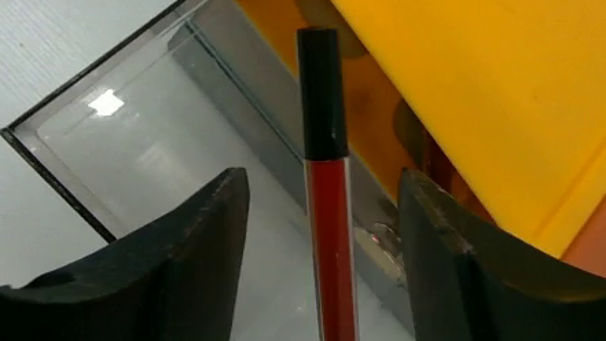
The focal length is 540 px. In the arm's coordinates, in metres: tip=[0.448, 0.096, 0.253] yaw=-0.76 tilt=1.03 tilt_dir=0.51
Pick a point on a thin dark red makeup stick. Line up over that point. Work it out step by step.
Thin dark red makeup stick: pixel (327, 150)
Where the gripper would land: (321, 179)
Error right in the image ≈ 0.000 m
Error up in the image ≈ 0.007 m
Image right, in the arm's axes = (cos(yaw), sin(yaw)) = (cos(-0.76), sin(-0.76)) = (0.725, -0.689)
Image up, in the arm's axes = (-sin(yaw), cos(yaw)) = (0.689, 0.725)
Move = error right · image right + error up · image up = 0.000 · (0.725, -0.689) + 0.007 · (0.689, 0.725) = (0.005, 0.005) m
Target = tip + move = (0.448, 0.096) + (0.005, 0.005) = (0.453, 0.101) m
Length of the move = √(0.005² + 0.005²) = 0.007 m
Already lined up (within 0.02 m)? 0.007 < 0.02, so yes
